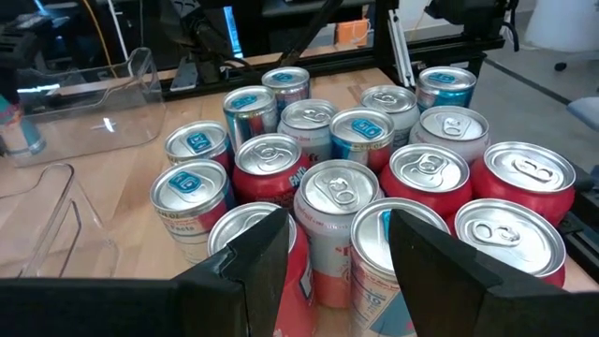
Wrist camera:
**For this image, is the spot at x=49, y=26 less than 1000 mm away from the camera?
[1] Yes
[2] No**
[2]

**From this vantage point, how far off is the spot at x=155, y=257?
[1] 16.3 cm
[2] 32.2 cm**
[2]

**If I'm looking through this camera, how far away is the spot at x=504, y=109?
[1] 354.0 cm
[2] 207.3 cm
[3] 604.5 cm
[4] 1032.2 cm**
[2]

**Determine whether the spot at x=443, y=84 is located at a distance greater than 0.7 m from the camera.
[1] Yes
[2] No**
[2]

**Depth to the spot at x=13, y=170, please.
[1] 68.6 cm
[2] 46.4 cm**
[2]

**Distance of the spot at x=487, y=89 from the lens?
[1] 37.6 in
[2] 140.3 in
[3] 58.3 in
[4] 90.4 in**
[4]

